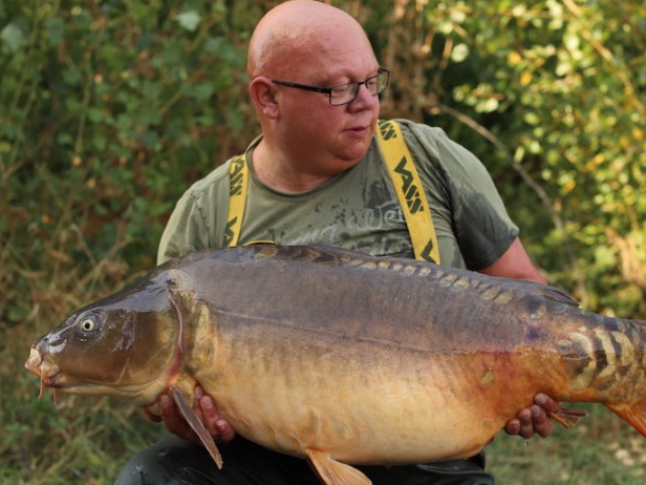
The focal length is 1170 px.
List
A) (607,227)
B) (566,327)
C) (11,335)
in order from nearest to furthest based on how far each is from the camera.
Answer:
1. (566,327)
2. (11,335)
3. (607,227)

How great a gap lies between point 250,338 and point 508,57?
3.47m

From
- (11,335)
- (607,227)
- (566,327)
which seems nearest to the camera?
(566,327)

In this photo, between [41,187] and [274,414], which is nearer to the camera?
[274,414]

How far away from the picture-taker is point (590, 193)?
5.99 metres

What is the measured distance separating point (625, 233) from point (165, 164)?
2.39 m

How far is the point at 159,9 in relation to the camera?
5.07m

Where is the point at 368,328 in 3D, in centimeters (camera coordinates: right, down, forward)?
(10, 18, 244)

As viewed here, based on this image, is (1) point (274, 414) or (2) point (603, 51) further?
(2) point (603, 51)

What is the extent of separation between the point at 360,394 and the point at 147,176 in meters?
2.64

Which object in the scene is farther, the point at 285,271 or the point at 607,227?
the point at 607,227

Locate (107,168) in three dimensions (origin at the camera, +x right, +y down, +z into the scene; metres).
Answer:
(-0.89, -0.31, 4.88)

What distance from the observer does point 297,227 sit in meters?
2.85

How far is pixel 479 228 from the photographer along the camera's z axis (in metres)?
2.86

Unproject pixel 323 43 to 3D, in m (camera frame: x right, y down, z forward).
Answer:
(0.00, -0.47, 2.77)

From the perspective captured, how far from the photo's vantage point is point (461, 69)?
641 cm

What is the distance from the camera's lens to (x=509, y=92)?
5.62 m

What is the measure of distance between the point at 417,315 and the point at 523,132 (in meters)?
3.95

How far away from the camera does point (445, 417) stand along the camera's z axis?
2.41 m

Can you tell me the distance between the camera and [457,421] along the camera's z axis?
7.94 ft

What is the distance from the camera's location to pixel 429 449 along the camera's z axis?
7.99 feet

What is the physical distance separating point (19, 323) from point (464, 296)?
273 centimetres

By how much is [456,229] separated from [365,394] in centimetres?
63
